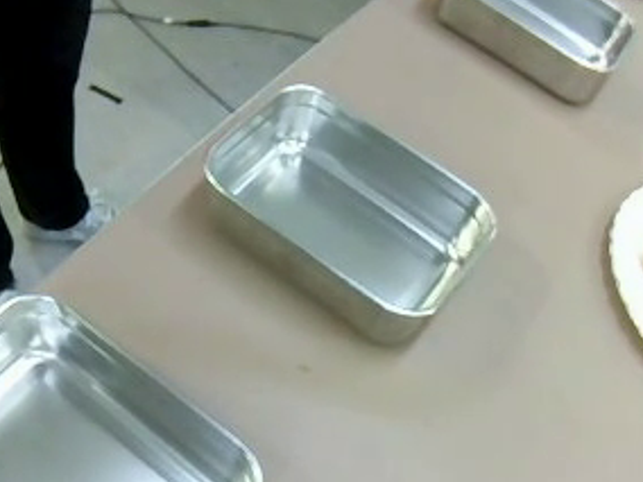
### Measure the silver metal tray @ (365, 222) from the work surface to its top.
It stands 5.5 cm high.

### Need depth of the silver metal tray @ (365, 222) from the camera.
The depth is 59.2 cm.

